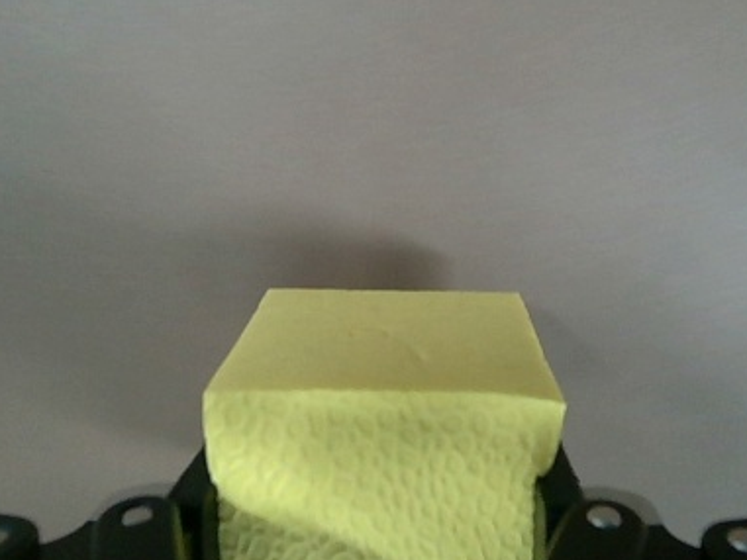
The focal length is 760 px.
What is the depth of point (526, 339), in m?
0.156
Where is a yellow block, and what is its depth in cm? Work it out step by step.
Pixel: (383, 425)
Endpoints: (210, 469), (544, 469)
Size in pixels = 544 − 210 = 334 px
True size ≈ 5.7 cm
Distance = focal length × true size / size in pixels = 760 × 5.7 / 334 = 13.0 cm
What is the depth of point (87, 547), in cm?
11.5
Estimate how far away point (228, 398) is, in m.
0.127
